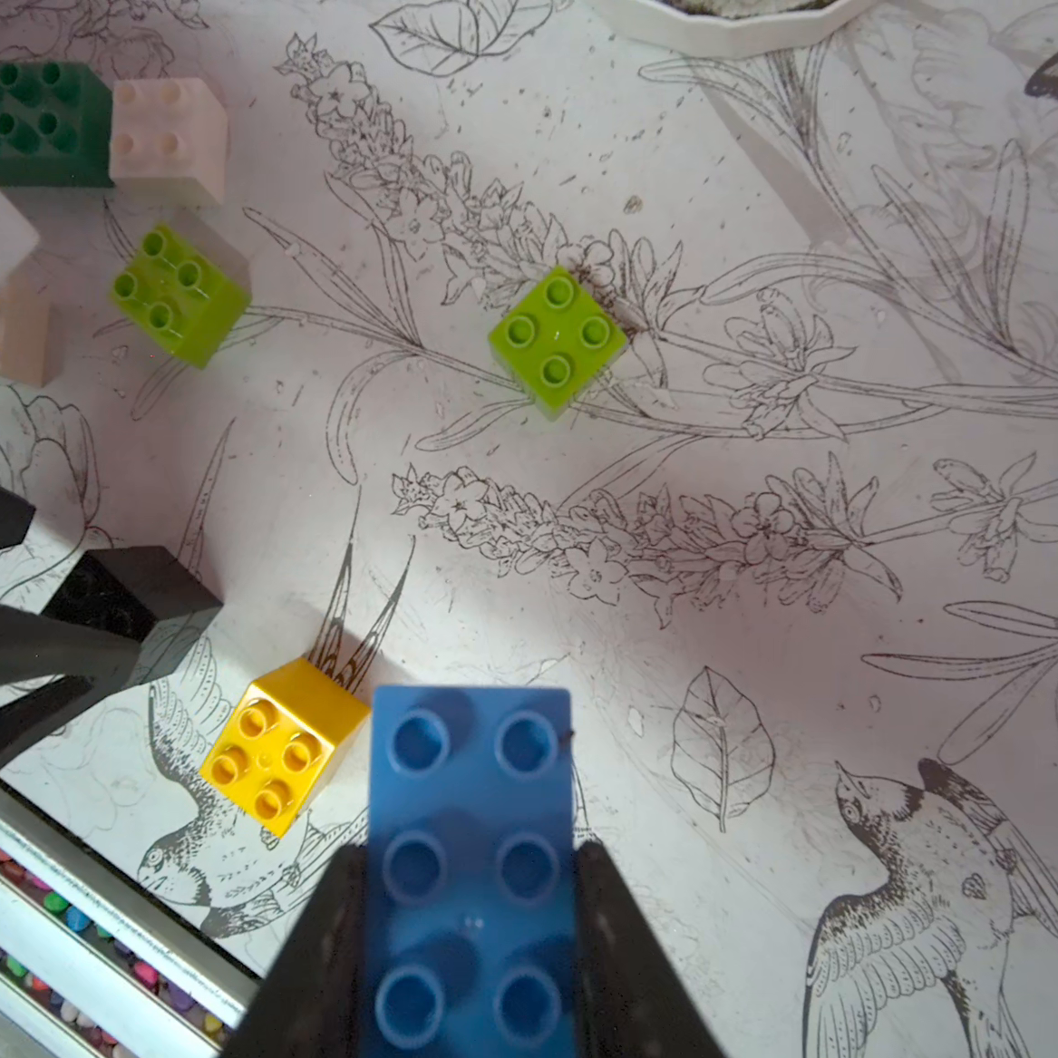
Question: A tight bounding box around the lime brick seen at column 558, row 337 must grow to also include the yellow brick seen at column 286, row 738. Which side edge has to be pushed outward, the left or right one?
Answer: Left

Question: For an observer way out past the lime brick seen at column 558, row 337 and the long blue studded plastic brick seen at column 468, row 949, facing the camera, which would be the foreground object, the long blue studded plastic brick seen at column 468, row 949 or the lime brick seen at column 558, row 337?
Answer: The lime brick

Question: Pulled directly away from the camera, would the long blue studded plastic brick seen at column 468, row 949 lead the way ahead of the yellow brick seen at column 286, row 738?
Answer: No

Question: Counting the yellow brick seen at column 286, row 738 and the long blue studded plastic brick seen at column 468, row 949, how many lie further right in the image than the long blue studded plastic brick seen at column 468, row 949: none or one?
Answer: None

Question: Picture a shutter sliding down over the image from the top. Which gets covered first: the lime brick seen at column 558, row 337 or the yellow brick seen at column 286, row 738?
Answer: The lime brick

